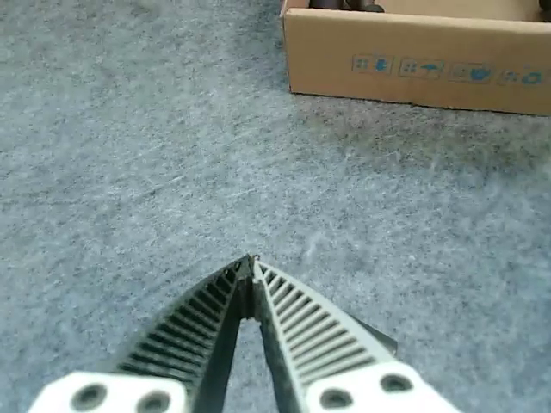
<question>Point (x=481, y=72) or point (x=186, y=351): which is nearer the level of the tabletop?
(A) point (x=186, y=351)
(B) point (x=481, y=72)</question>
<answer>(B) point (x=481, y=72)</answer>
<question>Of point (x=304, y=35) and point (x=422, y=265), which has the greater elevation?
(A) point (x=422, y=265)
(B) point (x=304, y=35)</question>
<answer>(B) point (x=304, y=35)</answer>
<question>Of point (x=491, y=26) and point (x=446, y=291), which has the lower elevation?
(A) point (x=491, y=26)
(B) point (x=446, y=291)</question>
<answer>(B) point (x=446, y=291)</answer>
